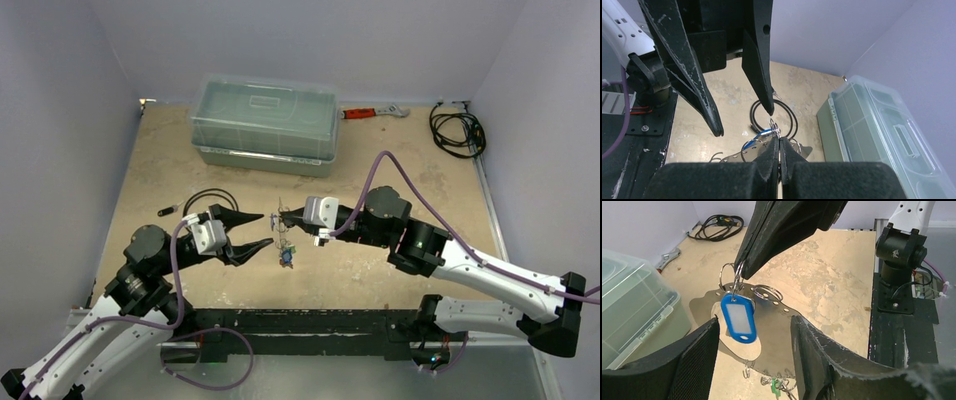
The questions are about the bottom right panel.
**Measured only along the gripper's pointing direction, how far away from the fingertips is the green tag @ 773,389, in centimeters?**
roughly 4.7 centimeters

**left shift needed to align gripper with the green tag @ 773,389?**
no

